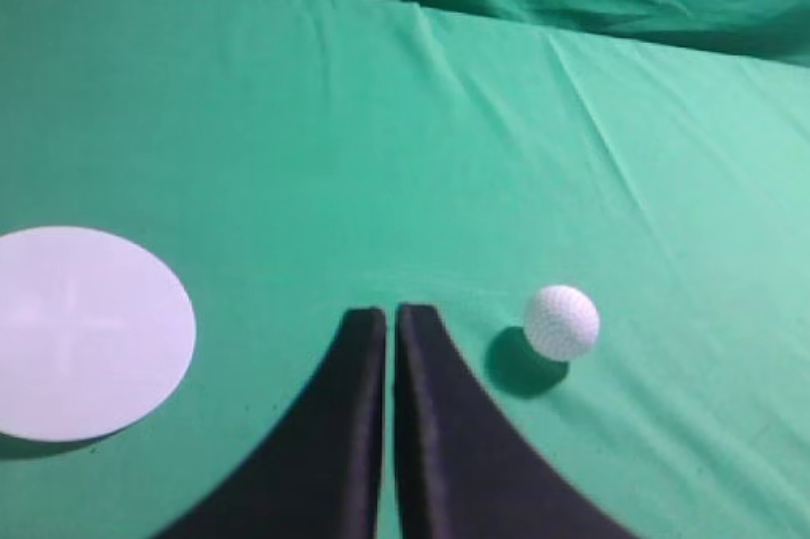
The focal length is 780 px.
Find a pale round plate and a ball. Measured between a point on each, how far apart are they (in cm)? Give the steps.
Pale round plate: at (59, 328), depth: about 36.7 cm
Ball: at (563, 321), depth: about 41.4 cm
Offset across the image: about 24.7 cm
Depth offset = 41.4 - 36.7 = 4.7 cm
Distance = sqrt(offset across the image^2 + depth offset^2) = sqrt(24.7^2 + 4.7^2) = 25.1 cm
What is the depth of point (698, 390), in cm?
43.6
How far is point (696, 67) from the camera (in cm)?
78.3
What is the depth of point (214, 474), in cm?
33.6
